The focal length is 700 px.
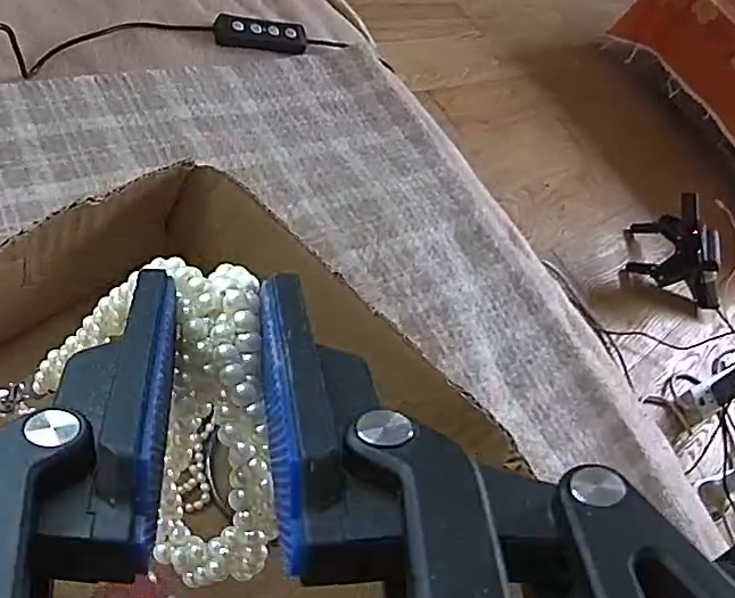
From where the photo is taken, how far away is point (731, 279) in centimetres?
127.6

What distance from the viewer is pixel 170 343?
0.10 metres

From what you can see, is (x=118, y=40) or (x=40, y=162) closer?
(x=40, y=162)

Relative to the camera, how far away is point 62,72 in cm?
36.4

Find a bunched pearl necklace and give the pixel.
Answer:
(226, 423)

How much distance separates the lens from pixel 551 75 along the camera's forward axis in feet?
4.49

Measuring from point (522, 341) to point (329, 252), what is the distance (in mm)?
131

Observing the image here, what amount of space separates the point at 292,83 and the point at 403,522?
1.355 ft

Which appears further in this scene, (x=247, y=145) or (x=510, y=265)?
(x=510, y=265)

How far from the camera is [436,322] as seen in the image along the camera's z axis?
15.38 inches

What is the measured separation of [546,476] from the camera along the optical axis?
375 mm

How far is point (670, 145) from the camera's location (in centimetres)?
146.5

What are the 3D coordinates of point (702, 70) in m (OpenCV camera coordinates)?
(0.787, -0.456, 1.415)

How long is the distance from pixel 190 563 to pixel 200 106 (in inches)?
13.14

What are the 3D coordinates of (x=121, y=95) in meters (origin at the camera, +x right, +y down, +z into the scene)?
(-0.142, -0.116, 0.376)

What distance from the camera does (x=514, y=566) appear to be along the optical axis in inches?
3.08

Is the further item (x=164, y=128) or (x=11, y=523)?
(x=164, y=128)

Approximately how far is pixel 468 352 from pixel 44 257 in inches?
9.09
